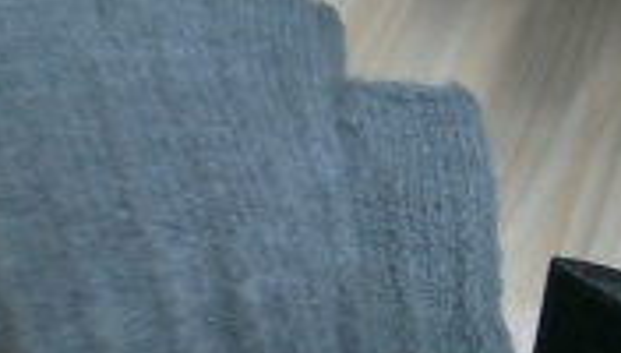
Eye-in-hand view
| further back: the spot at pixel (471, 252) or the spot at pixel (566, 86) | The spot at pixel (566, 86) |
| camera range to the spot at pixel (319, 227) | 137 millimeters |
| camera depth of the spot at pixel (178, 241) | 127 millimeters |
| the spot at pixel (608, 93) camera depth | 214 millimeters |
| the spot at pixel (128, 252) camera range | 124 millimeters |
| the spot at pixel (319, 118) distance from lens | 151 millimeters |
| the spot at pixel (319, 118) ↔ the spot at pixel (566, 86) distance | 86 millimeters |
